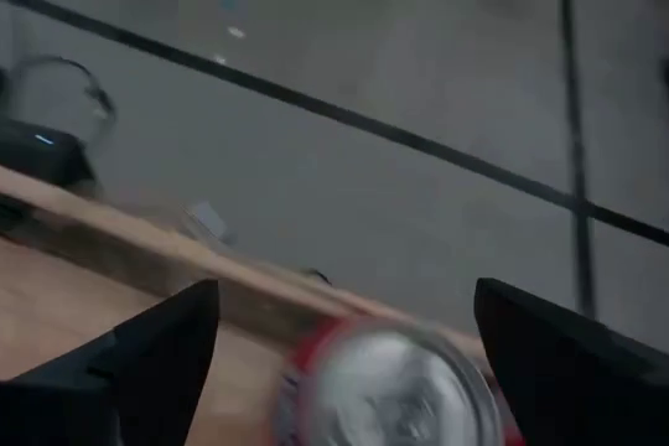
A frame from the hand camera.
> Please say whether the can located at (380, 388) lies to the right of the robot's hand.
yes
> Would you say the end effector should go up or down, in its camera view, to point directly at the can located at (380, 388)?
down
